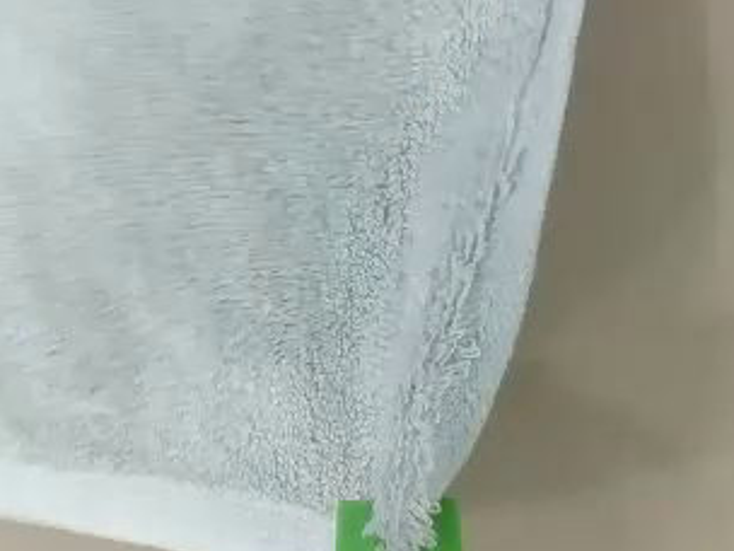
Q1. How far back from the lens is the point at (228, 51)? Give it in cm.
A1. 17.3

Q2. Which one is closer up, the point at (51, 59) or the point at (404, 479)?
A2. point at (404, 479)

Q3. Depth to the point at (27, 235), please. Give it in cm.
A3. 19.9

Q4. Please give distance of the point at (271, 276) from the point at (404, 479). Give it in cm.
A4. 6.2

